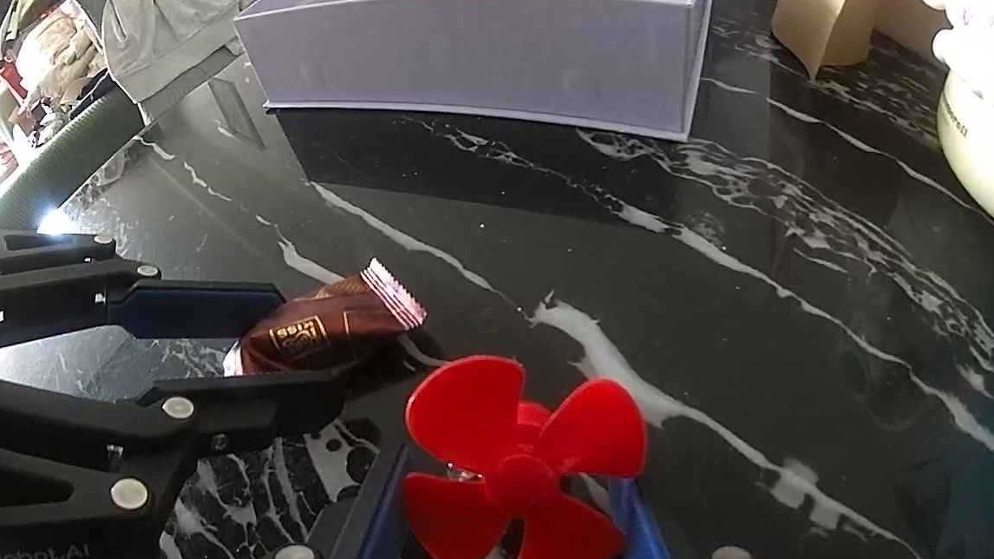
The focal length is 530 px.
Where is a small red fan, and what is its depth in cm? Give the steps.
Position in the image: (467, 414)
Opposite edges: (446, 462), (640, 471)
Apparent size = √((640 − 446)² + (471 − 462)²) = 194 px
Real size ≈ 3.9 cm
Distance = focal length × real size ÷ apparent size = 530 × 3.9 ÷ 194 = 10.7 cm
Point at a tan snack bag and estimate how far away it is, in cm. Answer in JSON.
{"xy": [823, 18], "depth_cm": 18.7}
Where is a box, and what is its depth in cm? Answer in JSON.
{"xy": [582, 49], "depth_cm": 17.8}
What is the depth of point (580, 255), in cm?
16.9
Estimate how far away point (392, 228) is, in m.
0.189
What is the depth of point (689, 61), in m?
0.167
